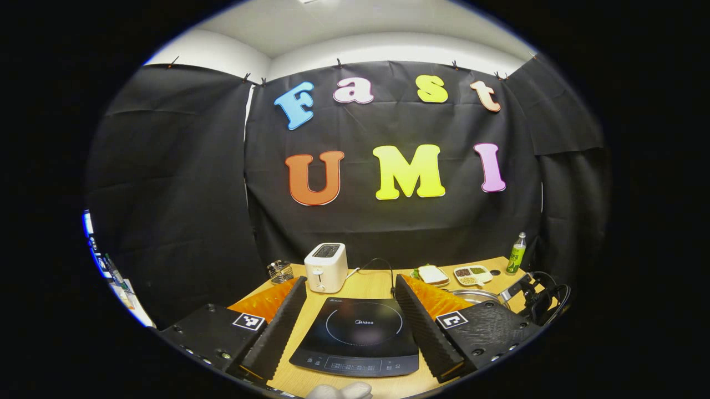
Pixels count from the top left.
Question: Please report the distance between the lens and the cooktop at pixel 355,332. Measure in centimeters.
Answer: 30.7 centimeters

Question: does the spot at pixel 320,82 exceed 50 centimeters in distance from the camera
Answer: Yes

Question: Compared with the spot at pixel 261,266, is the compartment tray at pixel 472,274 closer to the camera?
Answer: Yes

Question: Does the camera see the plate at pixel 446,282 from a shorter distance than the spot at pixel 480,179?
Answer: Yes

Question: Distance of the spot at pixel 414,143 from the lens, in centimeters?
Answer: 75.0 centimeters

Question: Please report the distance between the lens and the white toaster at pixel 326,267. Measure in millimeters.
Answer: 518 millimeters

